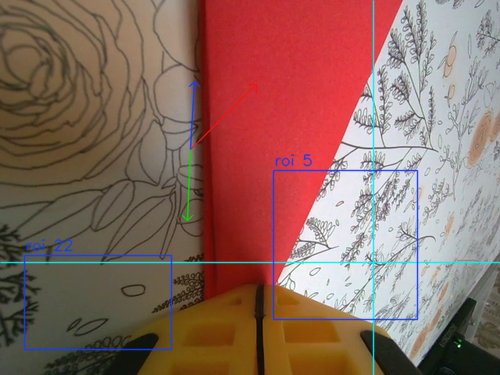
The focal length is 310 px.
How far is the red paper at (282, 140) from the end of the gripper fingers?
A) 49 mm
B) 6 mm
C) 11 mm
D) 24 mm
A
